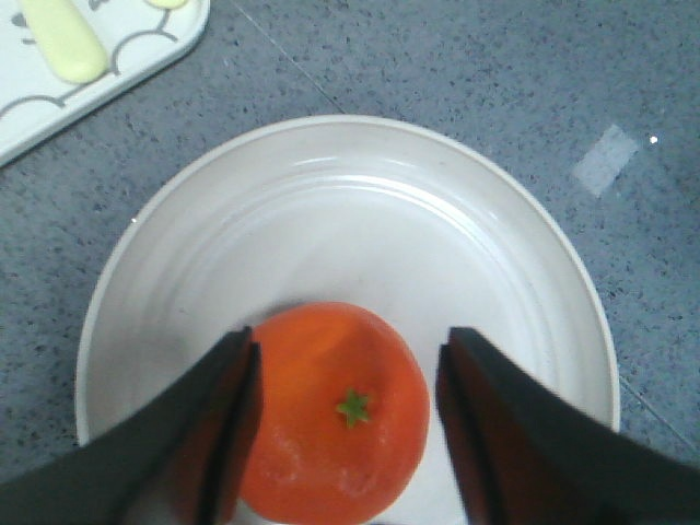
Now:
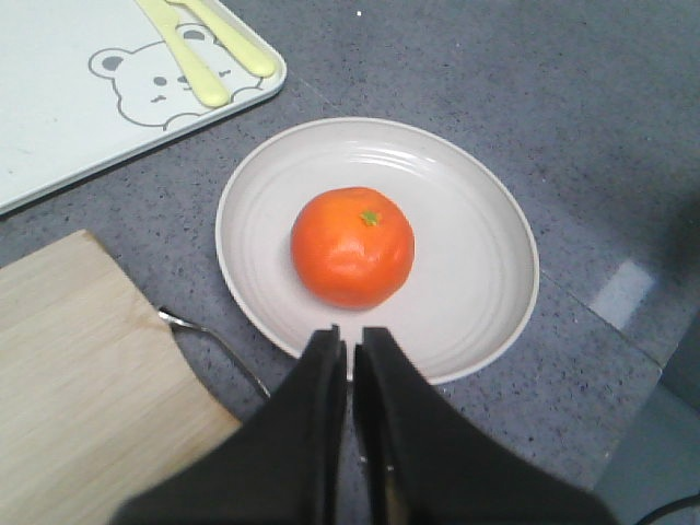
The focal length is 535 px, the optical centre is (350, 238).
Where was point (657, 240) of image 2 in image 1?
out of view
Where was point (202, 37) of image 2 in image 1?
out of view
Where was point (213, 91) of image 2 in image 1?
[78, 54]
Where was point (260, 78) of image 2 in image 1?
[165, 10]
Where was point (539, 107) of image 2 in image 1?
[619, 52]
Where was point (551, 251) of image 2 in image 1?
[622, 326]
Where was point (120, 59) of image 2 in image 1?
out of view
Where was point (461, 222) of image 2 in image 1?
[494, 290]
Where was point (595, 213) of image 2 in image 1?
[687, 252]
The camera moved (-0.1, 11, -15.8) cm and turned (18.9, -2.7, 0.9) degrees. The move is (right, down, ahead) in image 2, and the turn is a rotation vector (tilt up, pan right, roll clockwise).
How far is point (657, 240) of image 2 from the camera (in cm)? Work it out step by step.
Same point in image 1: out of view, so can't triangulate
Estimated depth ≈ 40.3 cm
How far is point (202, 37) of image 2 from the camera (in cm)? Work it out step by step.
Same point in image 1: out of view, so can't triangulate
Estimated depth ≈ 43.7 cm
